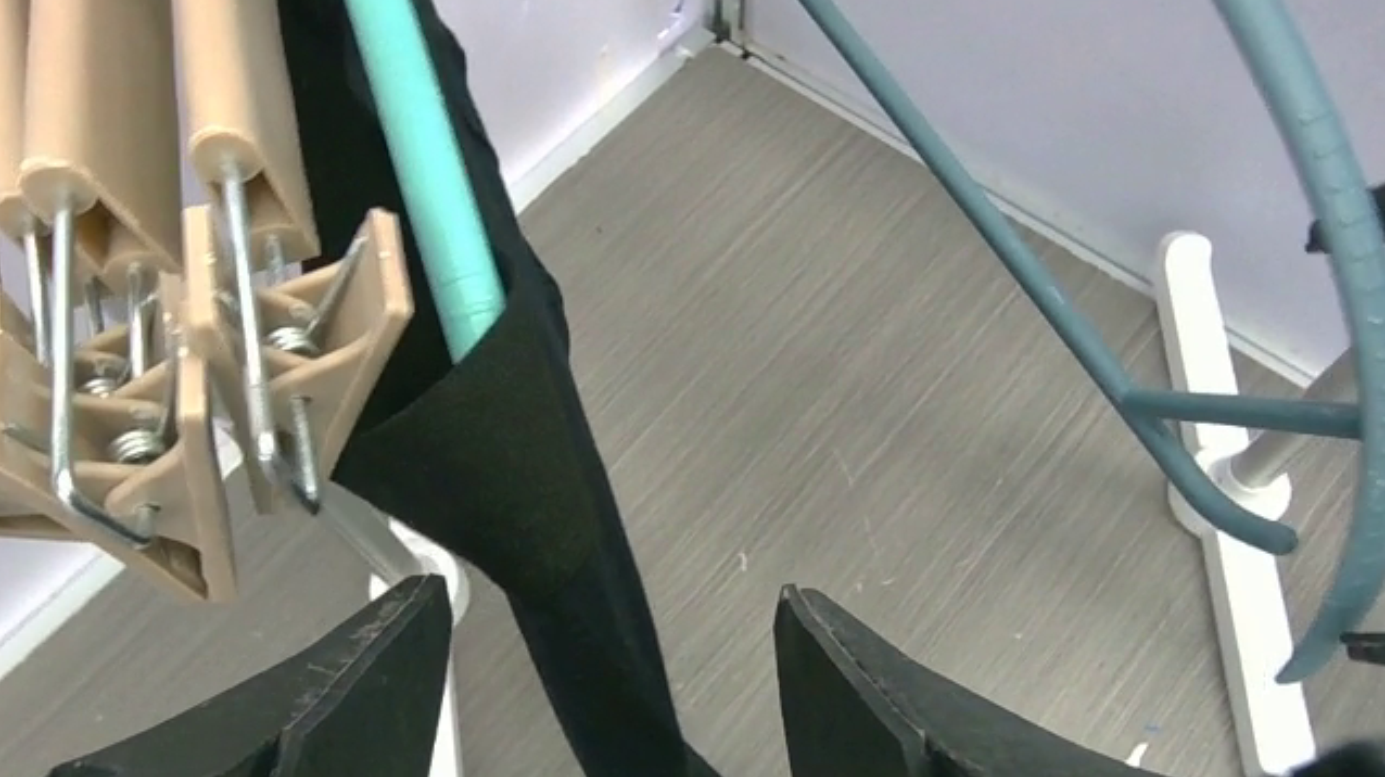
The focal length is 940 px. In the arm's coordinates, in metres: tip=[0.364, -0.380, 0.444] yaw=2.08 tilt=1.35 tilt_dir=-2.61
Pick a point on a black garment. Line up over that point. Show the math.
Black garment: at (469, 454)
Spot straight below the gripper: (624, 678)
Offset right in the image ~ -0.023 m
Offset up in the image ~ 0.027 m
Image right, in the arm's axes = (cos(yaw), sin(yaw)) = (cos(2.08), sin(2.08)) = (-0.487, 0.873)
Image up, in the arm's axes = (-sin(yaw), cos(yaw)) = (-0.873, -0.487)
Move = offset right * image right + offset up * image up = -0.023 * (-0.487, 0.873) + 0.027 * (-0.873, -0.487) = (-0.012, -0.033) m
New position = tip + move = (0.364, -0.380) + (-0.012, -0.033) = (0.352, -0.413) m
Length of the move = sqrt((-0.012)**2 + (-0.033)**2) = 0.035 m
Already lined up (within 0.02 m)? 0.035 >= 0.02, so no
